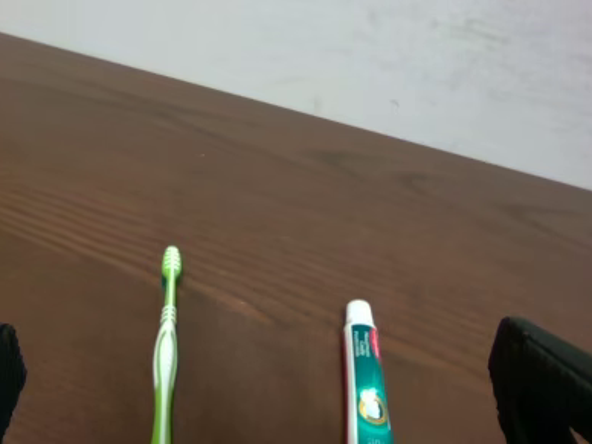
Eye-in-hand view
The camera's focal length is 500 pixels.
Along the camera's viewing axis, the green label is 27.0 cm out.
To line the gripper up with the green label, it should move 6.8 cm to the right and 15.8 cm down.
